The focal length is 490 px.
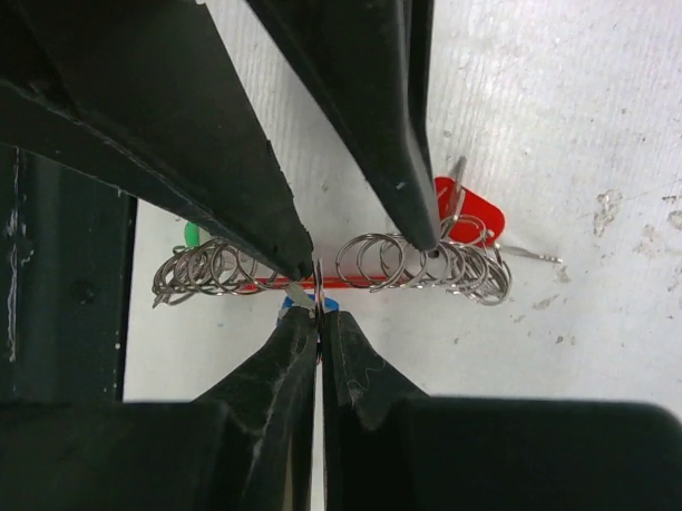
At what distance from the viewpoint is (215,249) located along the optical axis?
6.99 inches

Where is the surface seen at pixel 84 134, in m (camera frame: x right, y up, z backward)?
(-0.042, 0.020, -0.078)

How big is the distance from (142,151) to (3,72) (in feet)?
0.077

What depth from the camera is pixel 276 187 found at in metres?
0.125

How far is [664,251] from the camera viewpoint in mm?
228

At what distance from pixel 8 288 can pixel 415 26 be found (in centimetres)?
26.5

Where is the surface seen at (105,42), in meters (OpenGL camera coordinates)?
(-0.038, 0.035, -0.078)

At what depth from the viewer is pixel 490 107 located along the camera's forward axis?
0.726 feet

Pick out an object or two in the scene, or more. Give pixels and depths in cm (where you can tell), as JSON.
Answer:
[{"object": "green key", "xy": [191, 232]}, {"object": "keyring", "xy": [205, 267]}, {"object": "blue key", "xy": [331, 304]}, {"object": "red key", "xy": [470, 217], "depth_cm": 22.2}]

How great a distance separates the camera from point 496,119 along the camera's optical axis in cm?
22.2

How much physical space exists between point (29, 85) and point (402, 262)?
0.181 m

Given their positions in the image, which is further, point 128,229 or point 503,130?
point 128,229

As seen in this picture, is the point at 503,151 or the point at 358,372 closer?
the point at 358,372

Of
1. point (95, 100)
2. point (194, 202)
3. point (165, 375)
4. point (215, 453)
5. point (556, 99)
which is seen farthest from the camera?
point (165, 375)

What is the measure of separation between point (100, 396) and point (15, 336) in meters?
0.059

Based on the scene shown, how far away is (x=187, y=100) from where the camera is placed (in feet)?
0.316

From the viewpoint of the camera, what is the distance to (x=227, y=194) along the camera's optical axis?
10.3 centimetres

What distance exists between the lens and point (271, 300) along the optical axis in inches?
9.94
